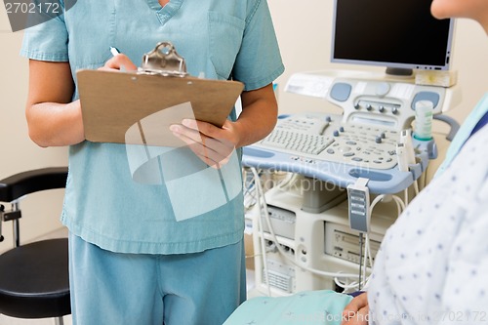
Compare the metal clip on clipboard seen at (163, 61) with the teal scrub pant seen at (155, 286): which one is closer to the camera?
The metal clip on clipboard
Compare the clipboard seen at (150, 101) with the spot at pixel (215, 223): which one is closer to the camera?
The clipboard seen at (150, 101)
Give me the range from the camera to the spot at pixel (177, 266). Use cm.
172.9 cm
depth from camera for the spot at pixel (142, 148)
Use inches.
65.0 in
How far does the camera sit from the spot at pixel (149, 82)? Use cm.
139.8 cm
